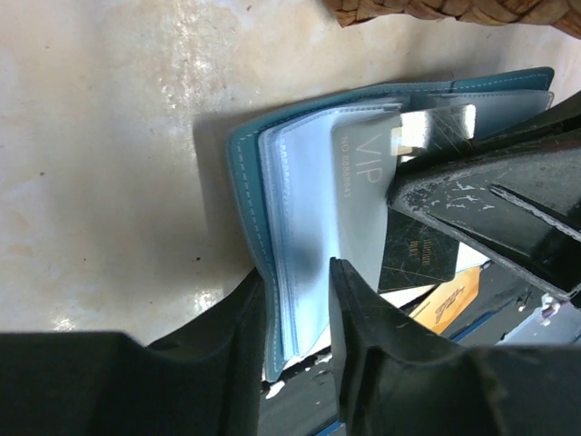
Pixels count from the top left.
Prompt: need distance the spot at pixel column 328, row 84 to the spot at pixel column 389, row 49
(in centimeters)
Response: 3.2

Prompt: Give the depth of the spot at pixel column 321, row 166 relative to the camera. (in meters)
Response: 0.136

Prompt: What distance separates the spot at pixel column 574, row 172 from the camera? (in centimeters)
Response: 13.3

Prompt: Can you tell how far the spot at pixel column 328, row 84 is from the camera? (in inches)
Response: 5.3

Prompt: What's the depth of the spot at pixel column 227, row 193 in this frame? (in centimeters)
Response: 12.9

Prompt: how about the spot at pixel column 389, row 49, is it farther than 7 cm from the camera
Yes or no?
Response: Yes

